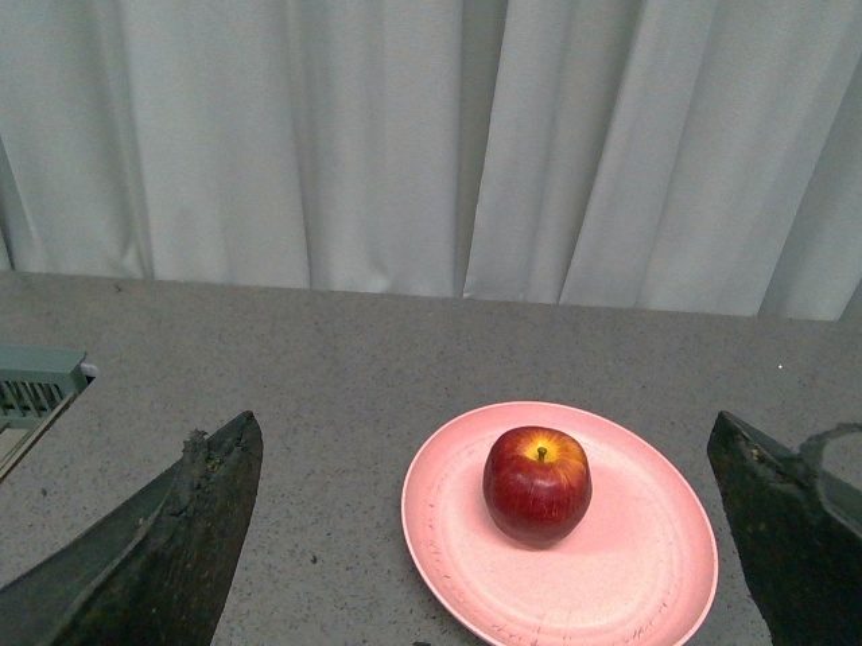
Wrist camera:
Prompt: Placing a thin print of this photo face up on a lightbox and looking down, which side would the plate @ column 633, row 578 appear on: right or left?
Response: right

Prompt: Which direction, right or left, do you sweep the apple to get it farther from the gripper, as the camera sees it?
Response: right

